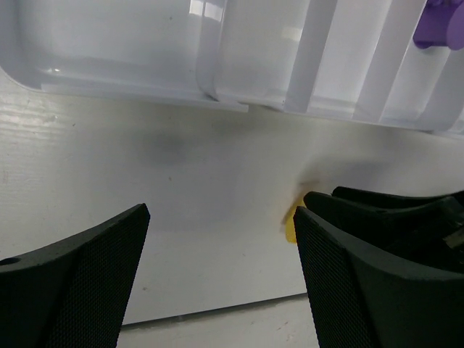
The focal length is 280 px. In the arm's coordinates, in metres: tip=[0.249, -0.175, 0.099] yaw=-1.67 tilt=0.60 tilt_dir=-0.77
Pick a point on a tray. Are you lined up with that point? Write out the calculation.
Tray: at (145, 43)
Spot straight below the gripper: (179, 154)
Offset right in the image ≈ -0.018 m
Offset up in the image ≈ 0.081 m
Image right, in the arm's axes = (cos(yaw), sin(yaw)) = (cos(-1.67), sin(-1.67)) = (-0.099, -0.995)
Image up, in the arm's axes = (-sin(yaw), cos(yaw)) = (0.995, -0.099)
Move = offset right · image right + offset up · image up = -0.018 · (-0.099, -0.995) + 0.081 · (0.995, -0.099) = (0.082, 0.010) m
Target = tip + move = (0.249, -0.175) + (0.082, 0.010) = (0.331, -0.165) m
Length of the move = √(0.082² + 0.010²) = 0.083 m
Lined up (within 0.02 m)? 0.083 ≥ 0.02, so no
